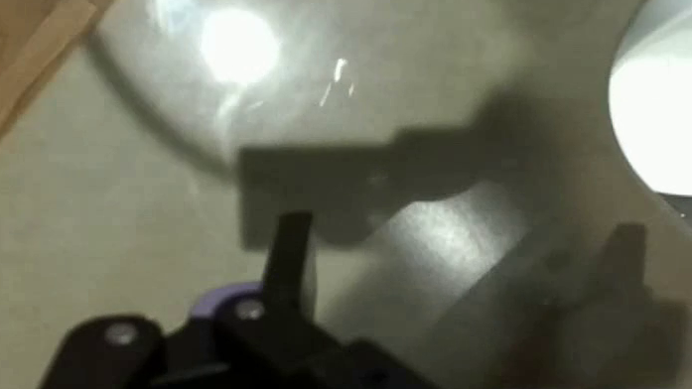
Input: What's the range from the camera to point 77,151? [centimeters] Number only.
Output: 18.4
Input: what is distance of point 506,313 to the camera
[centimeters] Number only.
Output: 19.7
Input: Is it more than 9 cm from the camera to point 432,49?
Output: Yes
